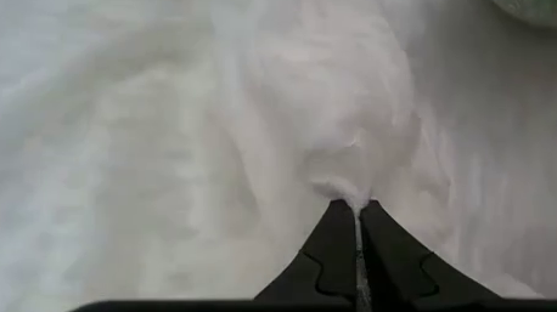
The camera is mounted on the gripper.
**If I drew a straight line from point [249, 109] to point [354, 227], how long would it be?
Options: 6.6 centimetres | 12.4 centimetres | 23.4 centimetres | 44.3 centimetres**
12.4 centimetres

**Between point [437, 115] and point [107, 137], what's the distance?
Options: 11.1 centimetres | 18.4 centimetres**
18.4 centimetres

**What is the distance between the camera and point [354, 227]?
Options: 8.7 centimetres | 4.3 centimetres**
8.7 centimetres

**From where this photo was taken, how far away is point [223, 109]?
Options: 41.9 centimetres | 83.0 centimetres | 21.2 centimetres**
21.2 centimetres

**Find the depth of point [107, 137].
Options: 46.3 centimetres | 22.7 centimetres**
22.7 centimetres

**How far into the scene is point [249, 109], counting from the camera?
Options: 20.1 centimetres | 5.8 centimetres | 10.8 centimetres | 3.1 centimetres**
20.1 centimetres

**From where this photo was taken, how far away is point [529, 136]?
Options: 20.4 centimetres | 10.7 centimetres | 38.7 centimetres | 73.6 centimetres**
20.4 centimetres

